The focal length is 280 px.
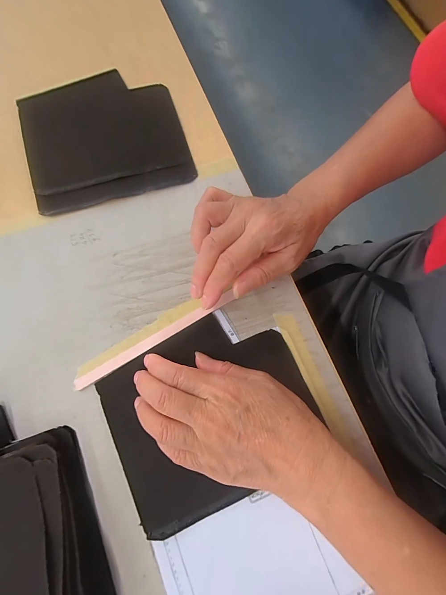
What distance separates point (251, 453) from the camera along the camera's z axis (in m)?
0.20

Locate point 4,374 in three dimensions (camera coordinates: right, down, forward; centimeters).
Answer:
(-19.7, 7.0, 24.9)

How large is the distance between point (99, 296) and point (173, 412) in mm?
137

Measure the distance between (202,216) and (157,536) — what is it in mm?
264

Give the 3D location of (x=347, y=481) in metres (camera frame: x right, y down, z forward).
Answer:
(0.083, 0.122, 0.183)

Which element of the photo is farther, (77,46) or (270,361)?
(77,46)

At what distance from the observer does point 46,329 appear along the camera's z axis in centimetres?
26.2

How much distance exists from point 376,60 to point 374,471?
1.83m

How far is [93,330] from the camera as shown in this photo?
0.26 meters

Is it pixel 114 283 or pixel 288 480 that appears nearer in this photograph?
pixel 288 480

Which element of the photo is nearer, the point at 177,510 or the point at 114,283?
the point at 177,510

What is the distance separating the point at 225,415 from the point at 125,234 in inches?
7.97

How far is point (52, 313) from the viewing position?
26.5 centimetres

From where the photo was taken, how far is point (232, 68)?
134.2cm

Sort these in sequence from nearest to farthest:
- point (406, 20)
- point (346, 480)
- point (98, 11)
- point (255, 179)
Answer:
1. point (346, 480)
2. point (98, 11)
3. point (255, 179)
4. point (406, 20)

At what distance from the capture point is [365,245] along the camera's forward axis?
16.23 inches

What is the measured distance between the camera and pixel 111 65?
34.5 cm

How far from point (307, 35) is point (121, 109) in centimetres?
167.7

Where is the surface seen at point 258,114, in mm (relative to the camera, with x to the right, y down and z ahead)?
(159, -818, 1237)

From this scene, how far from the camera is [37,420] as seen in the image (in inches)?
9.41

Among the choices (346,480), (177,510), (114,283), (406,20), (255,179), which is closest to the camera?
(346,480)

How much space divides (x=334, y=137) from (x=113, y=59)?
4.497 feet

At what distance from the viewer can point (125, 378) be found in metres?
0.25
